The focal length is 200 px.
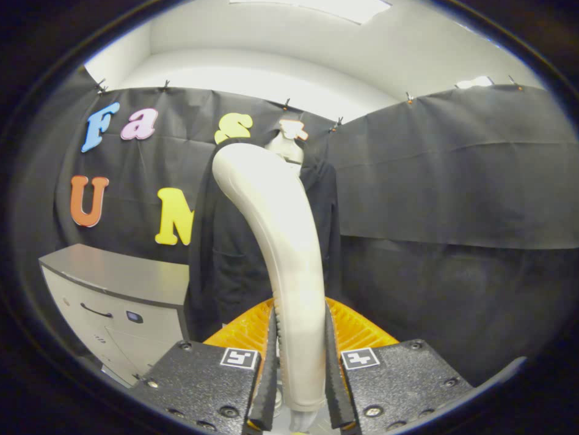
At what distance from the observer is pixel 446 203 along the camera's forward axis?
0.339 meters

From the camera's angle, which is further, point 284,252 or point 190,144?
point 190,144

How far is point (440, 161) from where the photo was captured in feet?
1.143

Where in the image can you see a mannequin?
[289,144]

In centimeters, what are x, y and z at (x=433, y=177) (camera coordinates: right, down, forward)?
(34.1, -11.2, 36.7)

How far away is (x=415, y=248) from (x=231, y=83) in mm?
1025

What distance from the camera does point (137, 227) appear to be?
1.795 feet

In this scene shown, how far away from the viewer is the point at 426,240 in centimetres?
37.9

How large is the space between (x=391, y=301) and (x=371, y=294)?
7.1 cm

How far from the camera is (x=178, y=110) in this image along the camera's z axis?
1.880ft

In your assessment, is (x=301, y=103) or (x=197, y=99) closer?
(x=197, y=99)

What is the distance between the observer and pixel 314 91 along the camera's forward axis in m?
0.844

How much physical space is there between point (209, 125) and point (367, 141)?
0.580m

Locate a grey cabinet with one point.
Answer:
(116, 284)

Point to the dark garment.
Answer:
(226, 254)

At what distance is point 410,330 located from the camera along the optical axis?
0.362 metres

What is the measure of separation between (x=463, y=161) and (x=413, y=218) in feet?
0.697

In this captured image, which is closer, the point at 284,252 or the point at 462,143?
the point at 284,252

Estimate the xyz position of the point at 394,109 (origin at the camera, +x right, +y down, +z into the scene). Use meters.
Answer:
(0.318, -0.392, 0.460)

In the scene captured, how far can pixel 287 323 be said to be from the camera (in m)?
0.096
